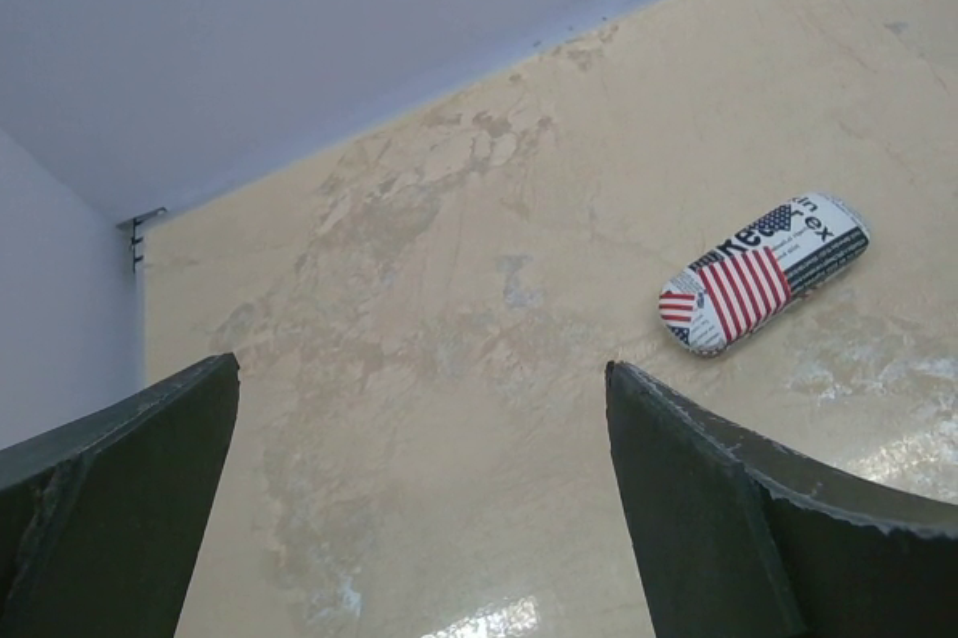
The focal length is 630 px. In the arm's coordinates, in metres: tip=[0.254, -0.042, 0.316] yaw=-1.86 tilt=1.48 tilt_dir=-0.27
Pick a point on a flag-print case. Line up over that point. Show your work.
Flag-print case: at (788, 253)
Going straight down, the gripper lands at: (581, 587)
Offset right in the image ≈ 0.173 m
Offset up in the image ≈ 0.193 m
Image right, in the arm's axes = (cos(yaw), sin(yaw)) = (cos(-1.86), sin(-1.86)) = (-0.285, -0.958)
Image up, in the arm's axes = (-sin(yaw), cos(yaw)) = (0.958, -0.285)
Move = offset right * image right + offset up * image up = 0.173 * (-0.285, -0.958) + 0.193 * (0.958, -0.285) = (0.136, -0.221) m
Goal = tip + move = (0.254, -0.042) + (0.136, -0.221) = (0.390, -0.263) m
Length of the move = sqrt(0.136^2 + (-0.221)^2) = 0.259 m
Lined up before the move (within 0.02 m)? 0.259 >= 0.02, so no
